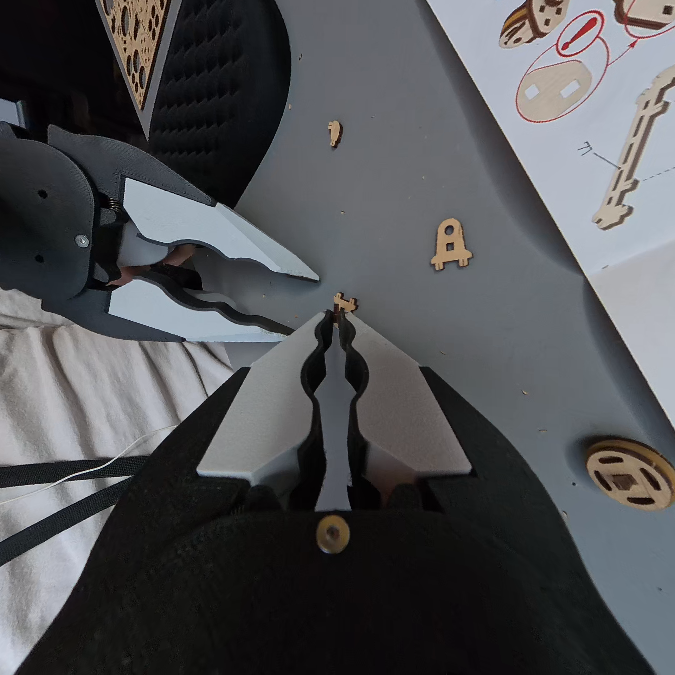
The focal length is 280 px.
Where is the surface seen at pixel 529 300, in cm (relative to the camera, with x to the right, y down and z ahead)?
(7.3, -1.4, 10.8)

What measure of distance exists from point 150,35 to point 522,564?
432 mm

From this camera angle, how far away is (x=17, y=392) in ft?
0.814

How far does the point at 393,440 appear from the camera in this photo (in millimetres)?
71

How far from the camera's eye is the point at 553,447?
4.31 inches

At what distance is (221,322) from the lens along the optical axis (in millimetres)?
160

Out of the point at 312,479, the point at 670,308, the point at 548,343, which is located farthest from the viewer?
the point at 312,479

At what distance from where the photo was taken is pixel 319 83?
6.08 inches

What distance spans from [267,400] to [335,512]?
0.039 metres

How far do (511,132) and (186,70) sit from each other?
0.234 metres

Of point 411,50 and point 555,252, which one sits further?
point 411,50

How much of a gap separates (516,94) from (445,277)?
0.064 m

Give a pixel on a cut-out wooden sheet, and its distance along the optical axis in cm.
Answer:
[139,47], 28.1 cm

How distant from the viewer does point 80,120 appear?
899mm

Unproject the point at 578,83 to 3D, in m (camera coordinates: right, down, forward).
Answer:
(0.071, -0.075, 0.084)

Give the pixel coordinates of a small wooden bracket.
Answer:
(345, 303)

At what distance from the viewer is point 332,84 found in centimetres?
15.0

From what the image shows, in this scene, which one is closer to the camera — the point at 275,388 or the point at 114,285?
the point at 275,388

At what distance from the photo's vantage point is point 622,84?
0.078 metres

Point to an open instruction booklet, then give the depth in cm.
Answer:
(584, 146), 8.4 cm

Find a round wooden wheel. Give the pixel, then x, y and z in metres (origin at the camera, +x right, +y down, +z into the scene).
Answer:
[630, 478], at (0.090, 0.043, 0.087)
